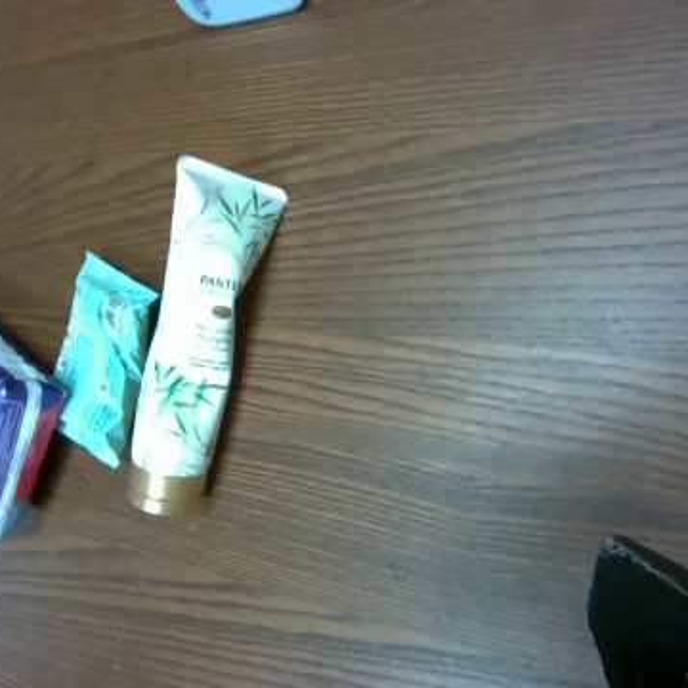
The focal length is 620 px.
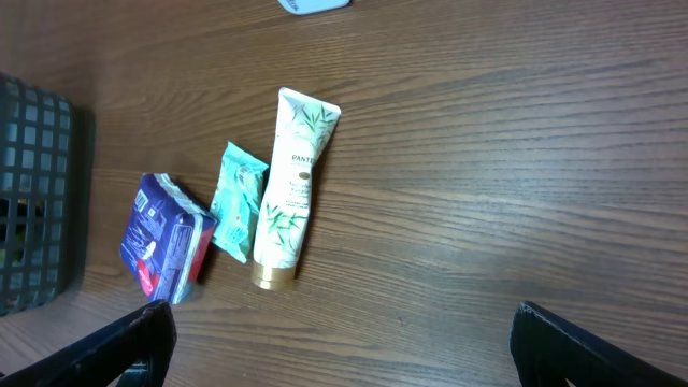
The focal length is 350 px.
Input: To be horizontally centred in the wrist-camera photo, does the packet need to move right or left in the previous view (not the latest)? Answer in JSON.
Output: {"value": "right"}
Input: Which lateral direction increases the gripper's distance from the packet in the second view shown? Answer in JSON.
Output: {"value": "right"}
